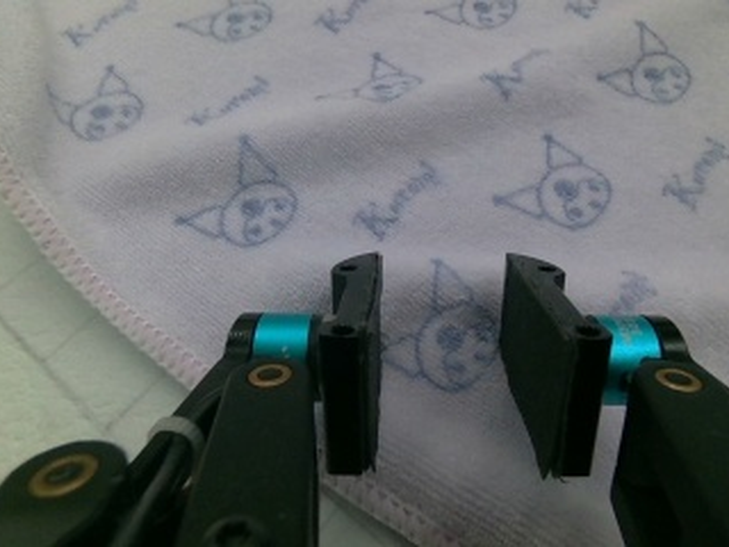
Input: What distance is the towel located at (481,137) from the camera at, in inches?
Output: 5 inches from the camera.
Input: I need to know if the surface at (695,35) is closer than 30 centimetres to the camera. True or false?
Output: True.
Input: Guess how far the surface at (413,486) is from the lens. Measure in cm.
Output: 9 centimetres or so.
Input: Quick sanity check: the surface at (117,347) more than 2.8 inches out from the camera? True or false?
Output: True.
